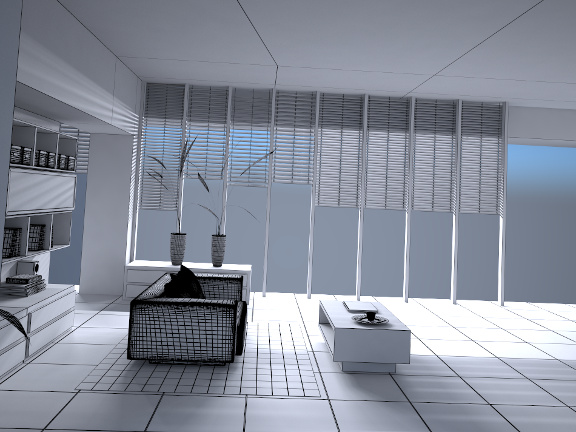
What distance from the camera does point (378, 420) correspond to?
374cm

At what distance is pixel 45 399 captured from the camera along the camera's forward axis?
382cm

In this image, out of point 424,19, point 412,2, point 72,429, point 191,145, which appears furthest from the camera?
point 191,145

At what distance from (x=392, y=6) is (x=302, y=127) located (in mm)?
3797

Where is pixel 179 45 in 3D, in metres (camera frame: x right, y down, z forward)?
(-1.19, -1.86, 5.67)

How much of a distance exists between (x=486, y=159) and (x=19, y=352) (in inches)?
262

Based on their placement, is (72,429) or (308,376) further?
(308,376)

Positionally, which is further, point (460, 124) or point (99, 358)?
point (460, 124)

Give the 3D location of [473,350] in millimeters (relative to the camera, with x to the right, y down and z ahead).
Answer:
(1890, 1355, 5591)

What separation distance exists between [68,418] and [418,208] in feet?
19.0

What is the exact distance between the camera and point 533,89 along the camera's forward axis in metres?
7.04

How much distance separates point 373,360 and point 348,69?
348cm

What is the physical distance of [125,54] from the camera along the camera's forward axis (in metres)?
6.21

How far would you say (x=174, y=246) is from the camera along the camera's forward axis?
741 cm

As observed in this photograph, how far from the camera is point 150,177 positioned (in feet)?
25.8

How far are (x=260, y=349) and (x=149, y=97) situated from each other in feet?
14.9

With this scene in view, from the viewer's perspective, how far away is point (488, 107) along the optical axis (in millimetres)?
8091

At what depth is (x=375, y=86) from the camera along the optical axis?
7.32 metres

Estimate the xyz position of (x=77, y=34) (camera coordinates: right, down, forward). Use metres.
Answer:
(-2.01, -1.74, 4.98)

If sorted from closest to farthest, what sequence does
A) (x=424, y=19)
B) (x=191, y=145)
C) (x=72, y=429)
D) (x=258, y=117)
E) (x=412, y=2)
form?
(x=72, y=429)
(x=412, y=2)
(x=424, y=19)
(x=191, y=145)
(x=258, y=117)

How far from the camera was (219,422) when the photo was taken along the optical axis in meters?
3.59

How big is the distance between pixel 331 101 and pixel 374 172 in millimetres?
1242

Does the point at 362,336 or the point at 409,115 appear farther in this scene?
the point at 409,115
